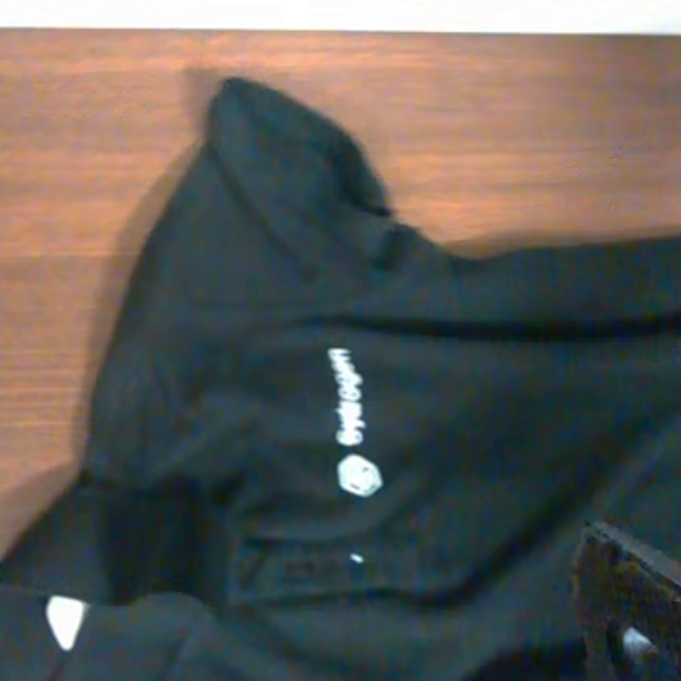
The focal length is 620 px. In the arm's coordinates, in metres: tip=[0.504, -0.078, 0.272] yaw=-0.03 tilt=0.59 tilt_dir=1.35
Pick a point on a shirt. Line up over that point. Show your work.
Shirt: pixel (468, 436)
Spot straight below the gripper: (216, 454)
Gap right in the picture: about 0.157 m
Gap up in the picture: about 0.012 m
Picture right, in the arm's axes = (cos(yaw), sin(yaw)) = (cos(-0.03), sin(-0.03)) = (1.000, -0.030)
Picture up, in the arm's axes = (-sin(yaw), cos(yaw)) = (0.030, 1.000)
Move = gap right * picture right + gap up * picture up = 0.157 * (1.000, -0.030) + 0.012 * (0.030, 1.000) = (0.157, 0.007) m
New position = tip + move = (0.504, -0.078) + (0.157, 0.007) = (0.661, -0.071) m
Length of the move = sqrt(0.157^2 + 0.007^2) = 0.157 m
Already lined up (within 0.02 m)? 0.157 >= 0.02, so no
